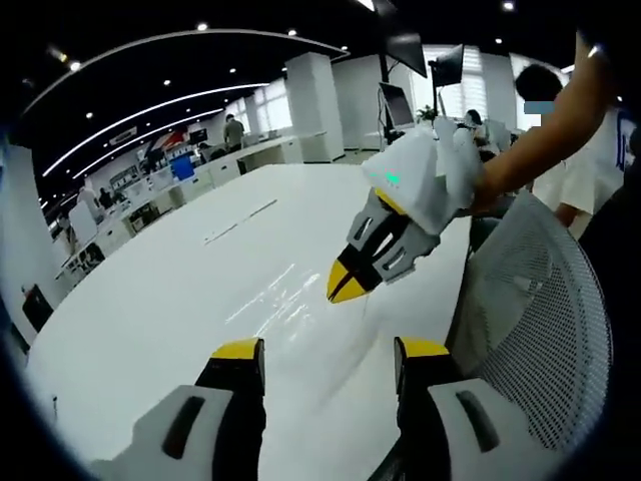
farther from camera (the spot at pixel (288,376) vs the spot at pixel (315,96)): The spot at pixel (315,96)
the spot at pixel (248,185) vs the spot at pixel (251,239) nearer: The spot at pixel (251,239)
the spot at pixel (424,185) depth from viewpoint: 0.120m
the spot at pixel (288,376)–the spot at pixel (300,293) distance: 0.141m
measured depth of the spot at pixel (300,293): 0.331m
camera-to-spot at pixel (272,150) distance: 2.943m
